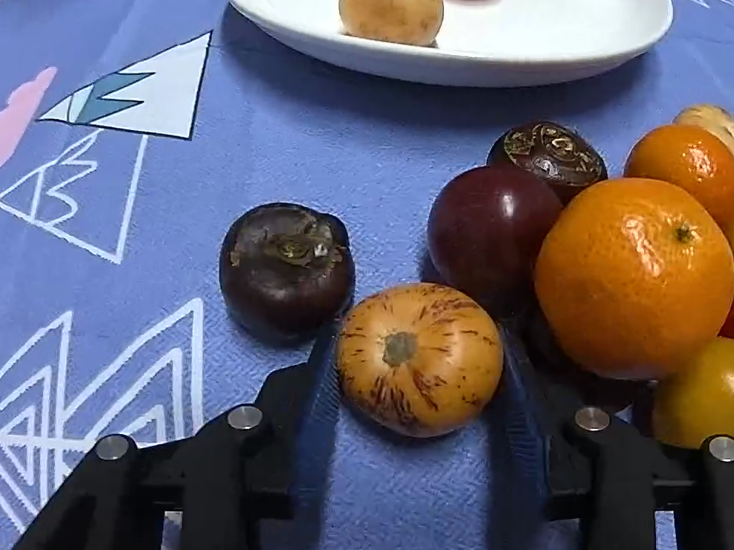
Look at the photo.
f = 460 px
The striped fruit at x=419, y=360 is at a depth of 3.9 inches.
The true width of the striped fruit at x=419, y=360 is 1.6 inches.
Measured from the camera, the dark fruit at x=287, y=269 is 4.6 inches away.
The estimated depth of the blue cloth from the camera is 7.1 inches.
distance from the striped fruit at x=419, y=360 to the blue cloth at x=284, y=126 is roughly 4.7 inches
